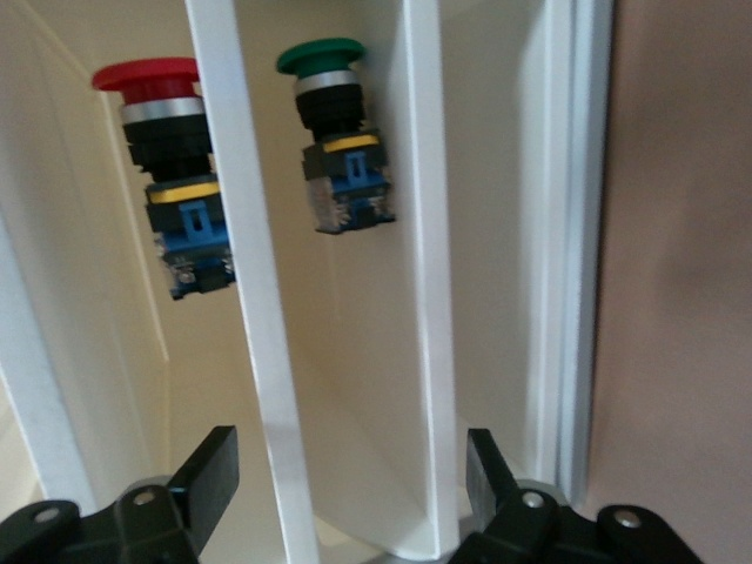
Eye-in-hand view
**Question:** If the image were mistakenly rotated 180 degrees, which side of centre would the drawer @ (241, 295) land on, left or right?
**Answer:** Right

**Question:** If this photo were cropped to just its left half, would most of the drawer @ (241, 295) survive the crop?
**Answer:** Yes

